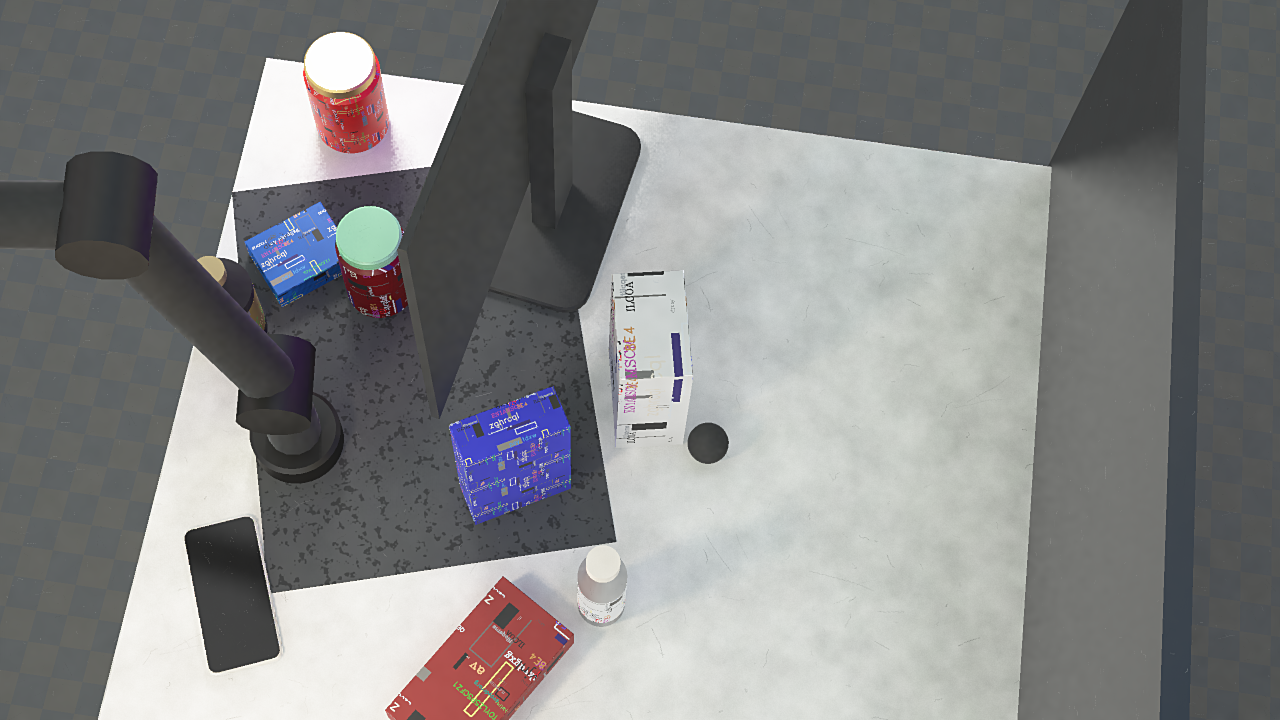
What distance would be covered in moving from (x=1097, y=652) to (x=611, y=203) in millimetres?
703

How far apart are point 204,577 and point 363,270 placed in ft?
1.056

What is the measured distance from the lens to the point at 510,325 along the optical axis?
6.017 ft

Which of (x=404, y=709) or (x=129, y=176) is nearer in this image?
(x=129, y=176)

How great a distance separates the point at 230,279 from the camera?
171.5 cm

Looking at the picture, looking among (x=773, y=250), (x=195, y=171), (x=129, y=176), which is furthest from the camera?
(x=195, y=171)

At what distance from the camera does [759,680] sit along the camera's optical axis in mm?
1706

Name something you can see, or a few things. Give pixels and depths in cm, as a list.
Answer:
- box (486,661): 166.8 cm
- monitor (492,178): 160.7 cm

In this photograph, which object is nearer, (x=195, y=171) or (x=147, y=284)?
(x=147, y=284)

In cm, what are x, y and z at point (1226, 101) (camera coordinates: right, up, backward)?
(85.6, 37.7, -269.4)

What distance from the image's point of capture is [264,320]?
1.806 metres

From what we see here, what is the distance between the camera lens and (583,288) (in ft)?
6.040

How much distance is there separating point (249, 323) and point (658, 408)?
15.28 inches

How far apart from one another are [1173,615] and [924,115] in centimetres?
149.9

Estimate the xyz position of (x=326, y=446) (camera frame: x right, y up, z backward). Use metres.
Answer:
(-0.296, -0.082, -1.742)

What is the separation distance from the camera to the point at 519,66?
1579 millimetres

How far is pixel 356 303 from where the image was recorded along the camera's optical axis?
1.811m

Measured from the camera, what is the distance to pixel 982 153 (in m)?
2.648
